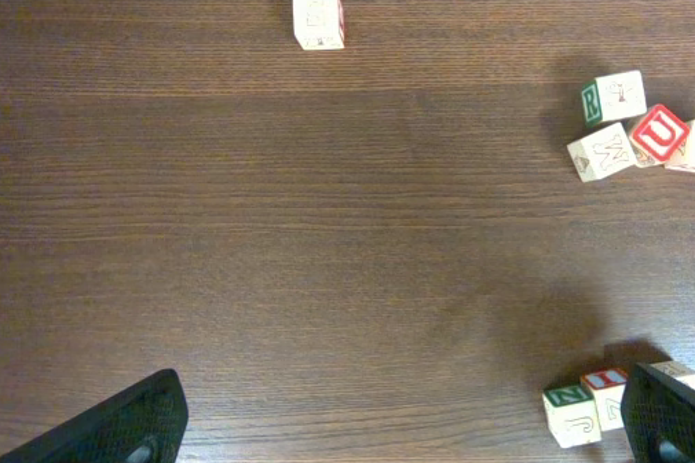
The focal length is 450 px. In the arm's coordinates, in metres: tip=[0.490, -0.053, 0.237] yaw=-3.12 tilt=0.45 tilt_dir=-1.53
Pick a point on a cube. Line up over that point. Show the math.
Cube: at (318, 14)
Where the gripper would land: (408, 276)
Error right in the image ≈ -0.063 m
Error up in the image ≈ 0.180 m
Image right, in the arm's axes = (cos(yaw), sin(yaw)) = (cos(-3.12), sin(-3.12)) = (-1.000, -0.022)
Image up, in the arm's axes = (-sin(yaw), cos(yaw)) = (0.022, -1.000)
Move = error right · image right + error up · image up = -0.063 · (-1.000, -0.022) + 0.180 · (0.022, -1.000) = (0.067, -0.179) m
Goal = tip + move = (0.490, -0.053) + (0.067, -0.179) = (0.557, -0.232) m
Length of the move = √(0.067² + (-0.179)²) = 0.191 m
Lined up before moving (within 0.02 m)? 0.191 ≥ 0.02, so no
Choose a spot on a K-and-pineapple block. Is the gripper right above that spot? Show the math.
K-and-pineapple block: at (613, 94)
Where the gripper would land: (408, 276)
Error right in the image ≈ 0.138 m
Error up in the image ≈ 0.128 m
Image right, in the arm's axes = (cos(yaw), sin(yaw)) = (cos(-3.12), sin(-3.12)) = (-1.000, -0.022)
Image up, in the arm's axes = (-sin(yaw), cos(yaw)) = (0.022, -1.000)
Move = error right · image right + error up · image up = 0.138 · (-1.000, -0.022) + 0.128 · (0.022, -1.000) = (-0.135, -0.131) m
Goal = tip + move = (0.490, -0.053) + (-0.135, -0.131) = (0.355, -0.184) m
Length of the move = √((-0.135)² + (-0.131)²) = 0.188 m
Lined up (within 0.02 m)? 0.188 ≥ 0.02, so no
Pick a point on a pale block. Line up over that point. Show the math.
Pale block: at (603, 383)
Where the gripper would land: (408, 276)
Error right in the image ≈ 0.141 m
Error up in the image ≈ -0.075 m
Image right, in the arm's axes = (cos(yaw), sin(yaw)) = (cos(-3.12), sin(-3.12)) = (-1.000, -0.022)
Image up, in the arm's axes = (-sin(yaw), cos(yaw)) = (0.022, -1.000)
Move = error right · image right + error up · image up = 0.141 · (-1.000, -0.022) + (-0.075) · (0.022, -1.000) = (-0.143, 0.072) m
Goal = tip + move = (0.490, -0.053) + (-0.143, 0.072) = (0.347, 0.019) m
Length of the move = √((-0.143)² + 0.072²) = 0.160 m
Lined up before moving (within 0.02 m)? 0.160 ≥ 0.02, so no
